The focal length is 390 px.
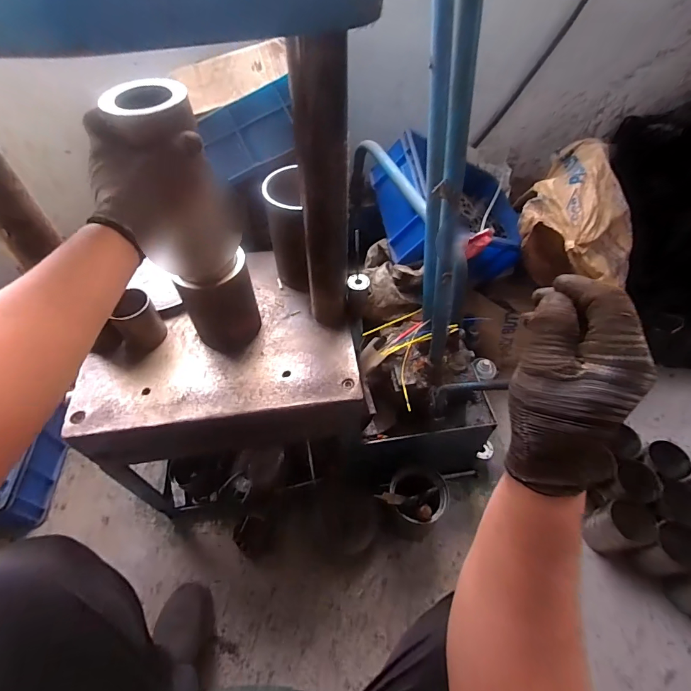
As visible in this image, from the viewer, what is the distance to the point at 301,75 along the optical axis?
406 millimetres

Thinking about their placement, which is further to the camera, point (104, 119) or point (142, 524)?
point (142, 524)

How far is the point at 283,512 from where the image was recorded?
35.02 inches

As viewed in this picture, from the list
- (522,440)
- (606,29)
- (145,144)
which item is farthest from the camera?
(606,29)

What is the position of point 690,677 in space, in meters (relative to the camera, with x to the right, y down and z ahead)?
(0.652, 0.628, 0.746)

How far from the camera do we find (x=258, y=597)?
0.835 metres

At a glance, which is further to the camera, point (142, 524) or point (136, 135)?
point (142, 524)

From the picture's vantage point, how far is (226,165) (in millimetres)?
760

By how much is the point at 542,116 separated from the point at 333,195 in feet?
3.044

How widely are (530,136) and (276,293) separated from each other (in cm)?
93.2

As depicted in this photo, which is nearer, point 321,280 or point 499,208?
point 321,280

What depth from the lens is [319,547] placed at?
858 millimetres

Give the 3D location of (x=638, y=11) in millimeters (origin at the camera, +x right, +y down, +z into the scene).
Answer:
(701, -801, 944)

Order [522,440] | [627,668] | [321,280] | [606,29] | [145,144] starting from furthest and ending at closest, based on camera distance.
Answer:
[606,29] → [627,668] → [321,280] → [145,144] → [522,440]

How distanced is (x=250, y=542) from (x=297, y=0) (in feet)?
3.022

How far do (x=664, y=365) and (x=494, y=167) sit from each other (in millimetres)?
770

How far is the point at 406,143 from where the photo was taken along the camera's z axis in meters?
0.883

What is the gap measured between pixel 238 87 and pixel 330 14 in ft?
1.469

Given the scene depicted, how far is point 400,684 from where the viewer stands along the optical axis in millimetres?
435

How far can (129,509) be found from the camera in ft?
3.064

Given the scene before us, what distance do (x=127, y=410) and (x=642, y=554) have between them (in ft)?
3.357

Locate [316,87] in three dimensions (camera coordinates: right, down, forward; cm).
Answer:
(-3.1, -27.4, 41.8)

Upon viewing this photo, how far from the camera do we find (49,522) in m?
0.917
